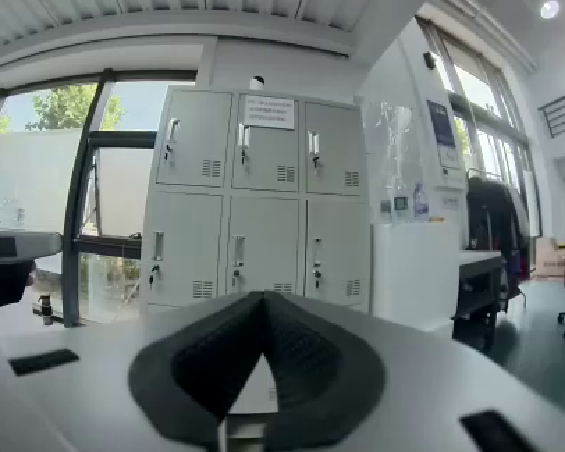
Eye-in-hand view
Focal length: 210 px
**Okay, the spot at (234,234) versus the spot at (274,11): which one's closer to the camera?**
The spot at (234,234).

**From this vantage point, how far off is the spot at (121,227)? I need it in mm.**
~1329 mm.

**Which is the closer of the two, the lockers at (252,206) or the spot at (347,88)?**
The lockers at (252,206).

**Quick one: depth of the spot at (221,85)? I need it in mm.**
~1194 mm.

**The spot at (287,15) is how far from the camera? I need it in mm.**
~1173 mm.

